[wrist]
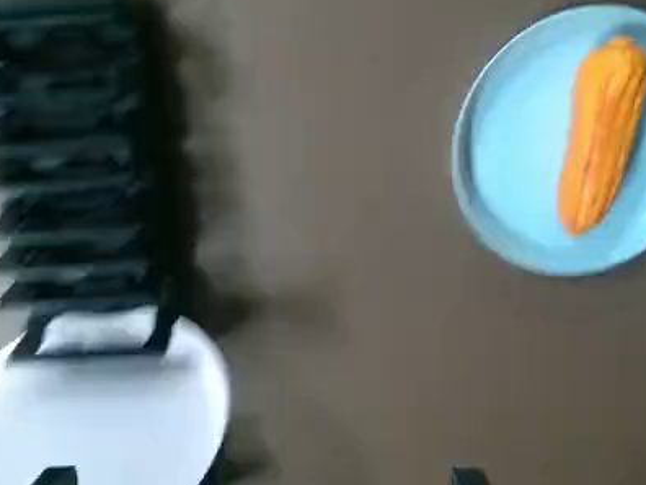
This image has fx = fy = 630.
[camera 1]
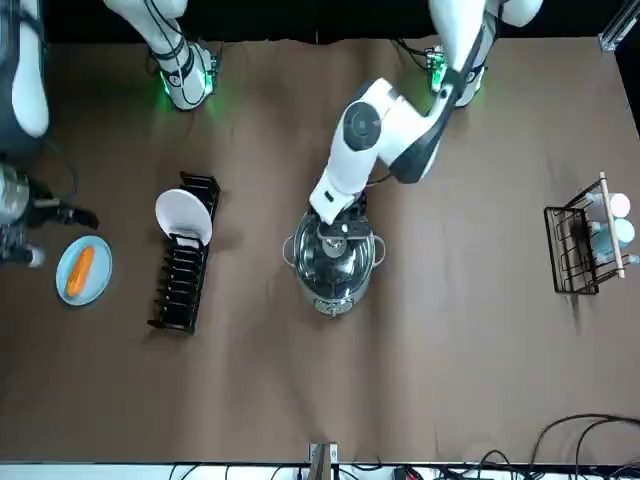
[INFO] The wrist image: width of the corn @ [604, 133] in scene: 0.043 meters
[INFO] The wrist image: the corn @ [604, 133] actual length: 0.134 meters
